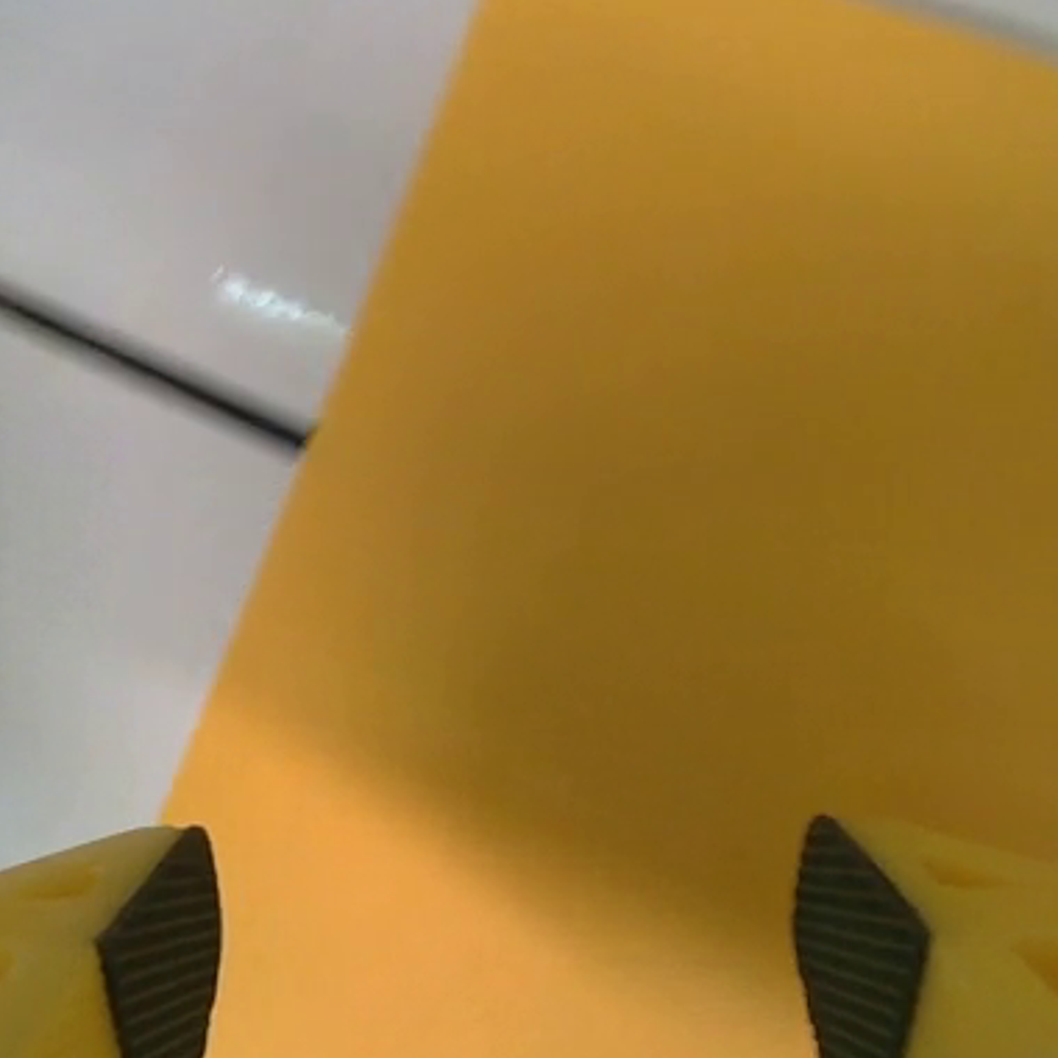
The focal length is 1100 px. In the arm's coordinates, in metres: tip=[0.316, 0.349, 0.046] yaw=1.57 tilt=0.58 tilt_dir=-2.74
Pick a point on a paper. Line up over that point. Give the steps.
Paper: at (764, 491)
Where the gripper would land: (580, 794)
Error right in the image ~ 0.022 m
Error up in the image ~ 0.034 m
Image right, in the arm's axes = (cos(yaw), sin(yaw)) = (cos(1.57), sin(1.57)) = (0.001, 1.000)
Image up, in the arm's axes = (-sin(yaw), cos(yaw)) = (-1.000, 0.001)
Move = error right * image right + error up * image up = 0.022 * (0.001, 1.000) + 0.034 * (-1.000, 0.001) = (-0.034, 0.022) m
Goal = tip + move = (0.316, 0.349) + (-0.034, 0.022) = (0.282, 0.371) m
Distance to move = sqrt((-0.034)**2 + 0.022**2) = 0.040 m
Lined up already (within 0.02 m)? 0.040 >= 0.02, so no
